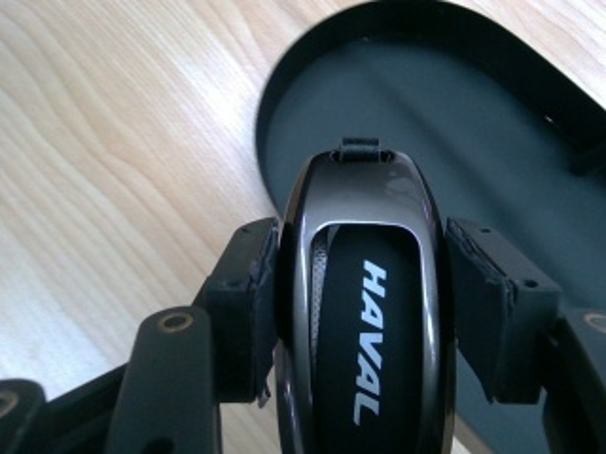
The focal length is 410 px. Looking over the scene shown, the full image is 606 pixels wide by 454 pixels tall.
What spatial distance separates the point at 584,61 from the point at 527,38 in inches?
1.39

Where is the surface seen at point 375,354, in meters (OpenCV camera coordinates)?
(0.015, 0.026, 0.082)

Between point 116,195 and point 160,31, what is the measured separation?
0.10 meters

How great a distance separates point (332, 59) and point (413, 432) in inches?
8.31

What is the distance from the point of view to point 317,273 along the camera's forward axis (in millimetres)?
88

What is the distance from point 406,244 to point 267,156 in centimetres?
15.4

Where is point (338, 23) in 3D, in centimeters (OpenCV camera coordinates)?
(1.9, -11.0, 22.2)

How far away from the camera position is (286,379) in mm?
86

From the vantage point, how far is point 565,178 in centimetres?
21.5

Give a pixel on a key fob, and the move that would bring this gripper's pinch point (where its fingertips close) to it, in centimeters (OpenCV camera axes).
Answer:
(356, 284), offset (-0.4, 0.6, -2.5)

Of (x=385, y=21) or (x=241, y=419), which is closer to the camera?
(x=241, y=419)

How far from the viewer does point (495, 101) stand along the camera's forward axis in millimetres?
227

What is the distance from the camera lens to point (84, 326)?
0.22m

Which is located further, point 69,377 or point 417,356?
point 69,377

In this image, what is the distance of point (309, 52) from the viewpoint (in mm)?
227

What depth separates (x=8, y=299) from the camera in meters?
0.22

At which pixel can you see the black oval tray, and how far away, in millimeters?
(516,171), 218 millimeters

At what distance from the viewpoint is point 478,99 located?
22.8 cm

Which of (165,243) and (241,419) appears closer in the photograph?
(241,419)
